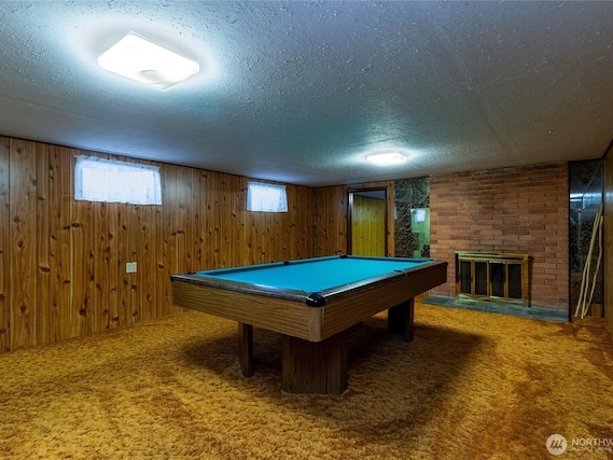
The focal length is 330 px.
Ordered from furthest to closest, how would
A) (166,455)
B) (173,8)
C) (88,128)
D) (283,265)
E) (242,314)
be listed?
1. (283,265)
2. (88,128)
3. (242,314)
4. (166,455)
5. (173,8)

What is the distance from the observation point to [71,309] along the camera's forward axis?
3.29 metres

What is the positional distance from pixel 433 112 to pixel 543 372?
211 cm

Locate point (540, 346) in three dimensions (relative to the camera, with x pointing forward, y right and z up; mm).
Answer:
(3075, 2147, -1071)

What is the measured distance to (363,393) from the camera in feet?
7.28

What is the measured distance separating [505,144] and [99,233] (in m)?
4.28

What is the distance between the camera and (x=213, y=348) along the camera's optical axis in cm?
306

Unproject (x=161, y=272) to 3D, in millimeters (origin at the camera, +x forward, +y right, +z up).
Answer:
(4040, -1802, -520)

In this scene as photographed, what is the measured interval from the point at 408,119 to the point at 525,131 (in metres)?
1.17

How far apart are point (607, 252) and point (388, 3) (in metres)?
3.98

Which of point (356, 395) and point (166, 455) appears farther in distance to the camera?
point (356, 395)

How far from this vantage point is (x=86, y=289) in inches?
134

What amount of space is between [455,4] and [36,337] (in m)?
4.04

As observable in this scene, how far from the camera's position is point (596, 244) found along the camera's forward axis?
4026 mm

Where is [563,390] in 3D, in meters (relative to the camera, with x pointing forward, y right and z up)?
(2.25, 1.73, -1.08)

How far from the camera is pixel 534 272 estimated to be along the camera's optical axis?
443cm

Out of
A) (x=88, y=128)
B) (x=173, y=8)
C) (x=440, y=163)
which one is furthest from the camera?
(x=440, y=163)

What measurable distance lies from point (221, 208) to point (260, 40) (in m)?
3.54

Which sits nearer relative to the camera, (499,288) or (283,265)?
(283,265)

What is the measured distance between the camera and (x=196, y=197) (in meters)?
4.45

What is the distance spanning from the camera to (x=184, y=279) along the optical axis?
7.90ft

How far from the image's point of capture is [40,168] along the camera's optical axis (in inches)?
121

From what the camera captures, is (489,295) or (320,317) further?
(489,295)
